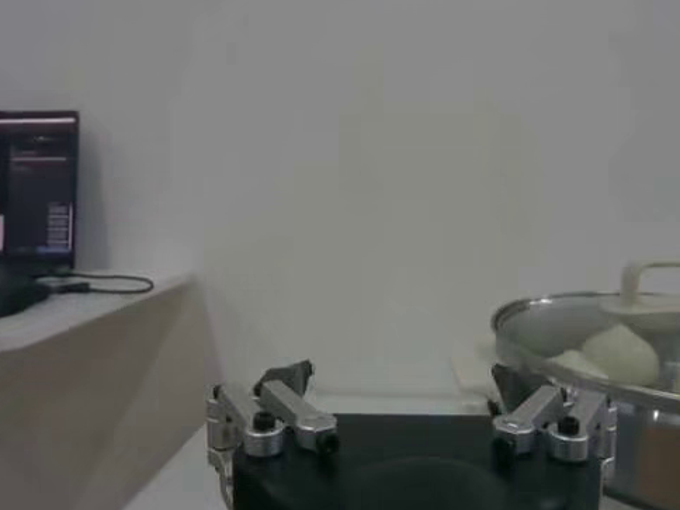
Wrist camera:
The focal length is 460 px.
> In this picture, how far from the camera is the lidded steamer @ (x=665, y=417)? Answer in inches.
~10.1 in
> Length of the straight line joining point (x=350, y=33) and the lidded steamer @ (x=665, y=417)? Answer in inches.
~25.4 in
> how about point (x=534, y=269), is it farther than 44 in from the camera
(Y/N)
N
> How far away from the viewer does point (x=350, y=33) sit? Answer in inches.
~27.6 in
> Is it the case that point (x=668, y=385) lies farther from the camera than point (x=325, y=33)? (Y/N)
N
